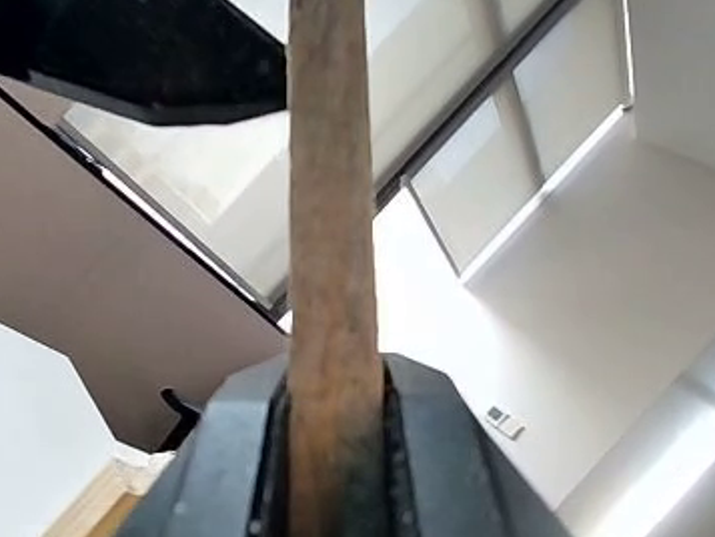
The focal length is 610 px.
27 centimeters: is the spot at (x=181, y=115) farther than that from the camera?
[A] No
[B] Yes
A
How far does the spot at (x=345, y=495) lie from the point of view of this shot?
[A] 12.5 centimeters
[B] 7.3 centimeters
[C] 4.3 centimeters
B
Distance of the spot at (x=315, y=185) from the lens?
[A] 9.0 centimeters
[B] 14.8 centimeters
A
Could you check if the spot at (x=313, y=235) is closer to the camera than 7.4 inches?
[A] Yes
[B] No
A
